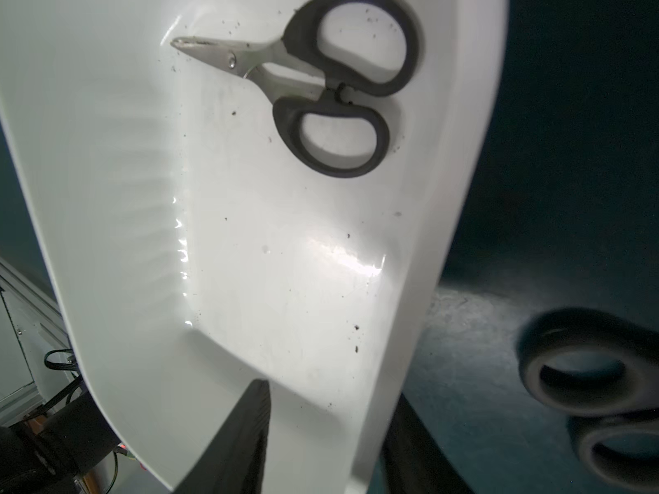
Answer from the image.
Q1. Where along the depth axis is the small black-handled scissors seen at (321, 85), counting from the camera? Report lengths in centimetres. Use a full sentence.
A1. From where the picture was taken, the small black-handled scissors seen at (321, 85) is about 11.0 centimetres away.

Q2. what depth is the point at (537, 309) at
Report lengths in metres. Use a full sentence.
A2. The camera sees the point at (537, 309) at a depth of 0.114 metres.

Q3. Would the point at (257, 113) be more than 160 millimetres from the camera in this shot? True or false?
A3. false

